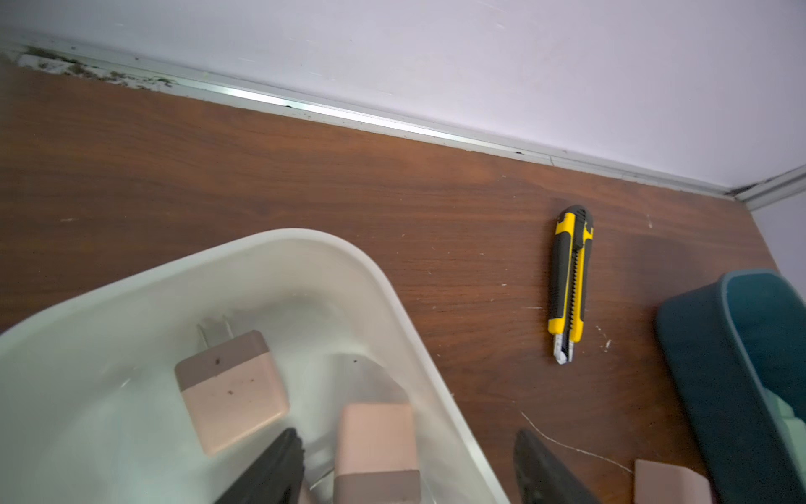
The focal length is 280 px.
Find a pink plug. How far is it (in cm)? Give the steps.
Position in the image: (377, 450)
Edge pixels: (336, 453), (417, 453)
Size in pixels = 417 - 336 = 81 px
Actual size: about 4.3 cm
Depth = focal length * actual size / size in pixels = 280 * 4.3 / 81 = 14.9 cm
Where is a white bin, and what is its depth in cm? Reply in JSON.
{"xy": [383, 279], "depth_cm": 14.5}
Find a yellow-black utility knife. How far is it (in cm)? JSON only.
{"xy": [569, 284], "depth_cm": 26.7}
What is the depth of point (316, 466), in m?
0.164
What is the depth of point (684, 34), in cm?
24.8
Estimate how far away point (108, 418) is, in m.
0.139
